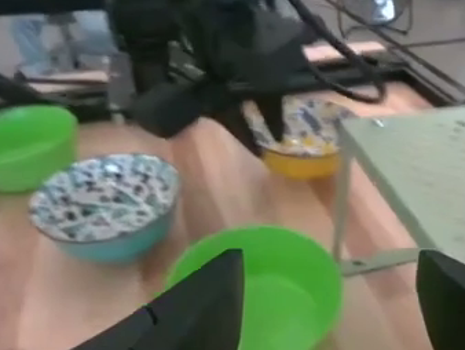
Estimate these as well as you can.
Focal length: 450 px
To point right at the green bowl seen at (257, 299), the image-frame shift for the gripper is down.
The forward offset of the green bowl from the gripper's fingertips along the gripper's pointing direction is eight inches.
To grasp the green bowl, the jaws have to slide left.
